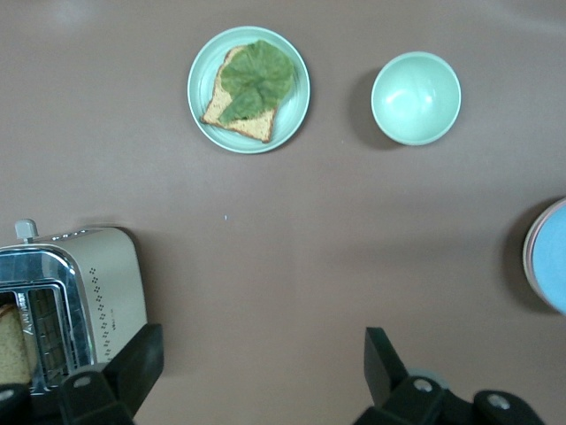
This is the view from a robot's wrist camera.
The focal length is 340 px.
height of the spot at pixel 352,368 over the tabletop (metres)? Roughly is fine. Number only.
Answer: 0.00
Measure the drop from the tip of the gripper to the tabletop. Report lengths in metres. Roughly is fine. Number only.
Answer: 0.44
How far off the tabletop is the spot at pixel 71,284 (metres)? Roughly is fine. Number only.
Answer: 0.17
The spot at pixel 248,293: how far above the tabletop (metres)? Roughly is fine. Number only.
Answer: 0.00
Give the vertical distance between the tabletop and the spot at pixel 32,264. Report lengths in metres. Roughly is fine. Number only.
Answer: 0.17
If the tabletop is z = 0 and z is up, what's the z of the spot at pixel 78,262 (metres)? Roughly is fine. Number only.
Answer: 0.16
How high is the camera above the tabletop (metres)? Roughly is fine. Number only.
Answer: 0.59
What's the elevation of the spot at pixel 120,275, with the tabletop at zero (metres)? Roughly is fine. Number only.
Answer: 0.08
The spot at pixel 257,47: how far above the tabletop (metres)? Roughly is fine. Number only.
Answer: 0.02
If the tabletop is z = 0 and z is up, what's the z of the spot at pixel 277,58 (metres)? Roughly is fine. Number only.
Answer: 0.02
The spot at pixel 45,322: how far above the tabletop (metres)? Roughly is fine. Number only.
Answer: 0.16
